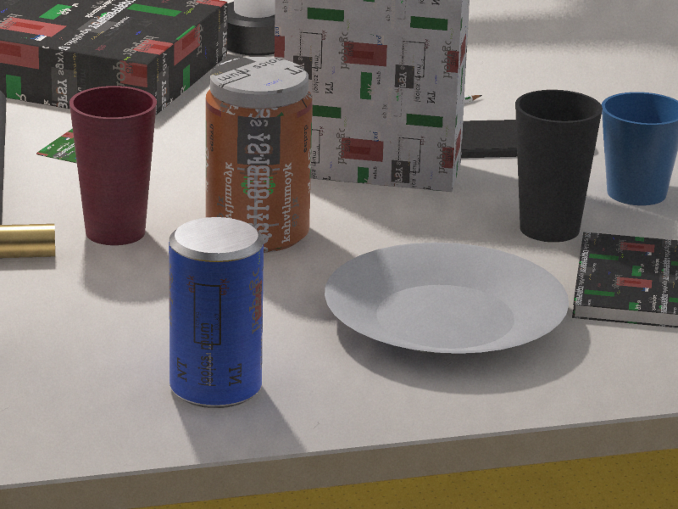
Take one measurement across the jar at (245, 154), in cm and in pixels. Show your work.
True size ≈ 8.3 cm
Endpoints: (205, 154), (310, 155)
Apparent size = √((310 - 205)² + (155 - 154)²) = 105 px
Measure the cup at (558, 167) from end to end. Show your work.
True size ≈ 12.4 cm
Endpoints: (558, 90), (558, 241)
Apparent size = 241 - 90 = 151 px
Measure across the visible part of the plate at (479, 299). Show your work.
True size ≈ 18.4 cm
Endpoints: (325, 299), (567, 299)
Apparent size = 567 - 325 = 242 px
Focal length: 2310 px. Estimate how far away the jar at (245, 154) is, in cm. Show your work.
Distance = focal length · true size / apparent size = 2310 · 8.3 / 105 = 182.6 cm
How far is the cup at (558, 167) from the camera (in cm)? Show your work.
Distance = focal length · true size / apparent size = 2310 · 12.4 / 151 = 189.7 cm
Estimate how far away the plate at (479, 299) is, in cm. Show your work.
Distance = focal length · true size / apparent size = 2310 · 18.4 / 242 = 175.6 cm
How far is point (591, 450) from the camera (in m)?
1.637
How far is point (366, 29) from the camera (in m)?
1.926
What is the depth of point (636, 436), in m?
1.641
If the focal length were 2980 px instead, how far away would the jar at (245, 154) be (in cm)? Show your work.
Distance = focal length · true size / apparent size = 2980 · 8.3 / 105 = 235.6 cm
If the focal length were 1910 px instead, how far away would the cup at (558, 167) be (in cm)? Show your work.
Distance = focal length · true size / apparent size = 1910 · 12.4 / 151 = 156.8 cm
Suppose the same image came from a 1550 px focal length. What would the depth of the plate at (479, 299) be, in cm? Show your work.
Distance = focal length · true size / apparent size = 1550 · 18.4 / 242 = 117.9 cm
